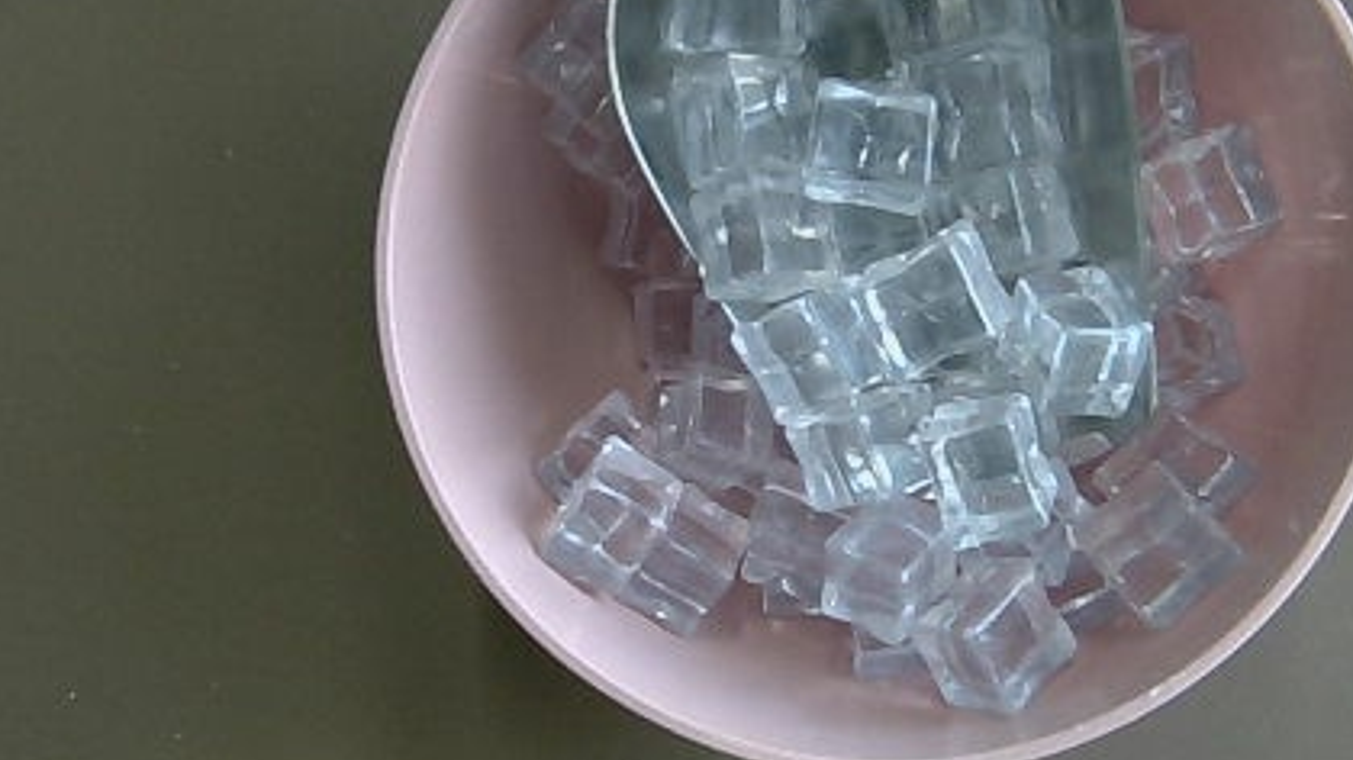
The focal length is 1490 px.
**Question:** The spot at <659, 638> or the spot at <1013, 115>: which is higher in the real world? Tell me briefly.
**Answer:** It's the spot at <1013, 115>.

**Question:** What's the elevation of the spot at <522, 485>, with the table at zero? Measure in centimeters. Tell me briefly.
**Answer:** It's 6.1 cm up.

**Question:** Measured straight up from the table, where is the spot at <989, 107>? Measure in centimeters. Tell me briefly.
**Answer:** Its height is 8.8 cm.

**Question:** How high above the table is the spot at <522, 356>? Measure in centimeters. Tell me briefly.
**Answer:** Its height is 4.8 cm.

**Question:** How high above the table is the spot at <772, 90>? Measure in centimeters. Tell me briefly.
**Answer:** Its height is 8.8 cm.

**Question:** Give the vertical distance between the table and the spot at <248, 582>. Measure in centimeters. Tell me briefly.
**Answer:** Its height is 0.0 cm.

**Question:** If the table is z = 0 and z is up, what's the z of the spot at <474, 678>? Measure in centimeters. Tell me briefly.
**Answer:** Its height is 0.0 cm.

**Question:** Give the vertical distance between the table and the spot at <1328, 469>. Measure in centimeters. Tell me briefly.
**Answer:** Its height is 8.9 cm.

